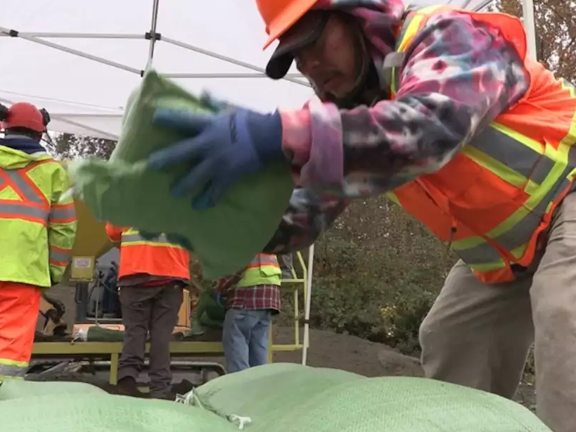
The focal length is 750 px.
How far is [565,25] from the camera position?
13517mm

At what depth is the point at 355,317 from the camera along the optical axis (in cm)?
970

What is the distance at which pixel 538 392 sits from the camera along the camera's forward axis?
1443 mm

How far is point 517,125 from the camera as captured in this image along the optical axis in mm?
1509

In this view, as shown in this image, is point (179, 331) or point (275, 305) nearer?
point (275, 305)

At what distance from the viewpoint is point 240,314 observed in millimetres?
4638

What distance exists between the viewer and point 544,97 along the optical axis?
62.7 inches

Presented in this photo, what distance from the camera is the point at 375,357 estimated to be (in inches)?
316

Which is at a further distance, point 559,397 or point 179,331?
point 179,331

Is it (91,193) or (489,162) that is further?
(489,162)

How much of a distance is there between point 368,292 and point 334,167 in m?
8.79

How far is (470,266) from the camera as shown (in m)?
1.88

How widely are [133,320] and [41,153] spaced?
1087mm

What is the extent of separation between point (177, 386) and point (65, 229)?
5.89ft

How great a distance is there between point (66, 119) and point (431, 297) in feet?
15.4

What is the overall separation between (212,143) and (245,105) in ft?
0.52

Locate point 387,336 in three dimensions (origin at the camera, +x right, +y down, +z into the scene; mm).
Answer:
(1249, 1508, 9385)

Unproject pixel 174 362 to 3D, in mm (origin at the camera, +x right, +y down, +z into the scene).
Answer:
(-959, 1243, 6378)

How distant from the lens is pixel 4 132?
13.5 ft

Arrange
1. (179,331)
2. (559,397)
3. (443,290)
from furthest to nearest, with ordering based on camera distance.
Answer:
(179,331) > (443,290) > (559,397)

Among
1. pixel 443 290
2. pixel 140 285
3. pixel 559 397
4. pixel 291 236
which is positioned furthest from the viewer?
pixel 140 285

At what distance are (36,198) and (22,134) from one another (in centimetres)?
37

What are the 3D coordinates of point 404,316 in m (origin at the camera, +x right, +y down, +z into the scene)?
(1.44, 1.23, 9.24)
